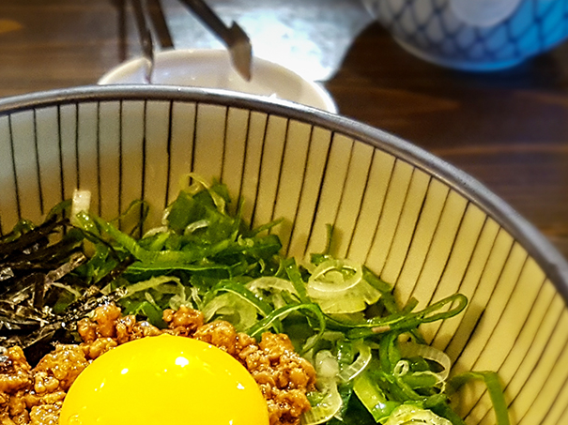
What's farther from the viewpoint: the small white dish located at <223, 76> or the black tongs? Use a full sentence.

Checking the small white dish located at <223, 76> against the black tongs, the farther from the camera turns out to be the black tongs.

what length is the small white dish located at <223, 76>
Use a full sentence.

End to end, the small white dish located at <223, 76> spans about 6.9 centimeters.

